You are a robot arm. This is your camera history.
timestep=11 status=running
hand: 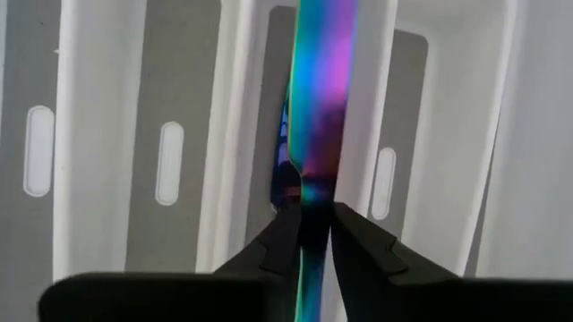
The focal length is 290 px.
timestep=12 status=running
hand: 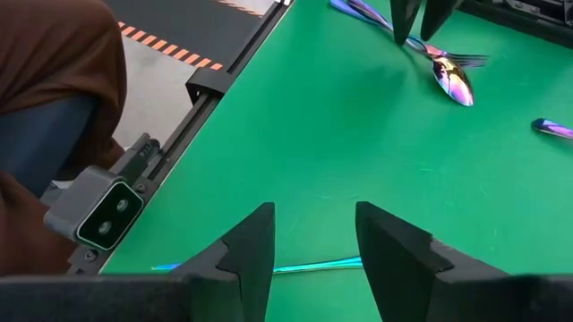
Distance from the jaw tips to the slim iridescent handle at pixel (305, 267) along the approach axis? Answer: 8.0 centimeters
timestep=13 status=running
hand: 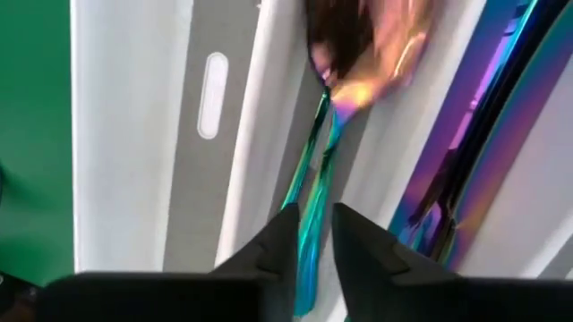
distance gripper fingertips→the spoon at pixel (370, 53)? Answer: 6.3 centimeters
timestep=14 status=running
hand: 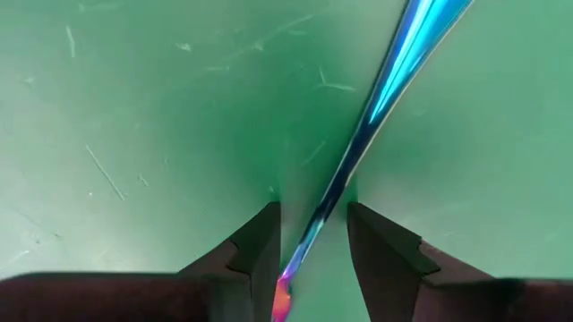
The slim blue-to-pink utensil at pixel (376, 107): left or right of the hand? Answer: right
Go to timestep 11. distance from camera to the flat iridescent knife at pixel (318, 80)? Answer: 8.9 centimeters
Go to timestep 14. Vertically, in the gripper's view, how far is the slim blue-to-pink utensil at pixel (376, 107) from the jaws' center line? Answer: up: 4.0 centimeters
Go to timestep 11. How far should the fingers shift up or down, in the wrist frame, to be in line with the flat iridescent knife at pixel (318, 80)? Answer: up: 4.8 centimeters
